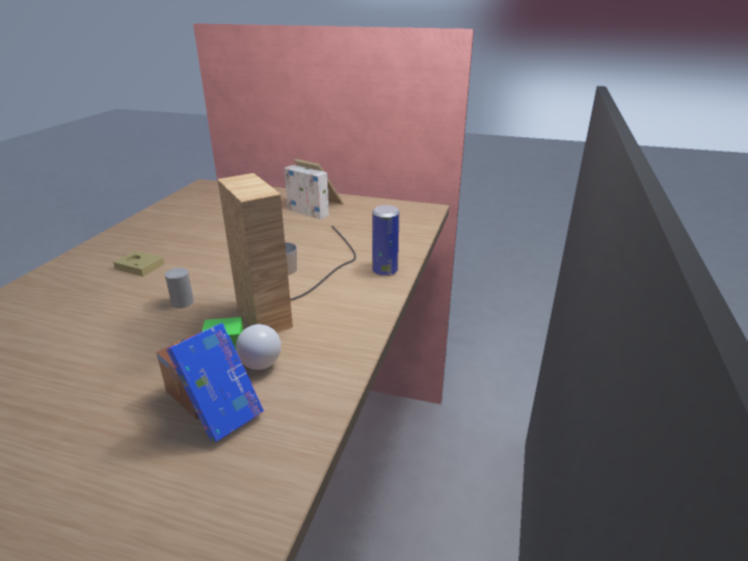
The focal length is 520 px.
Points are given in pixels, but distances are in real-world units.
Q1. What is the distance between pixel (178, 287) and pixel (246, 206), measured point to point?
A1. 26.3 centimetres

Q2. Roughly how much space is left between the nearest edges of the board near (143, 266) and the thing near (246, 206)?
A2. 24.0 centimetres

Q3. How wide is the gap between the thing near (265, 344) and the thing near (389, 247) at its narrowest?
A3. 29.9 centimetres

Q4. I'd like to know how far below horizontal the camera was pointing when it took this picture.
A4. 30°

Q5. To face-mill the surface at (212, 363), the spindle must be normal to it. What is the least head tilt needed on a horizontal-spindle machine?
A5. 34°

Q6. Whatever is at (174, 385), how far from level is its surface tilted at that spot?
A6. 90°

